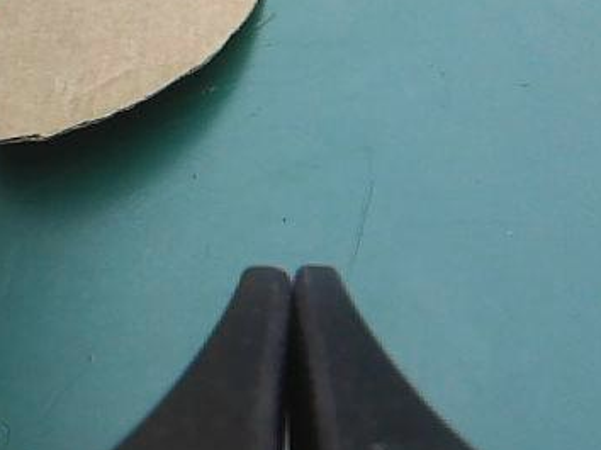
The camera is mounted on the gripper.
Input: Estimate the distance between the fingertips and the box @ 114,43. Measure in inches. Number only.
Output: 6.8
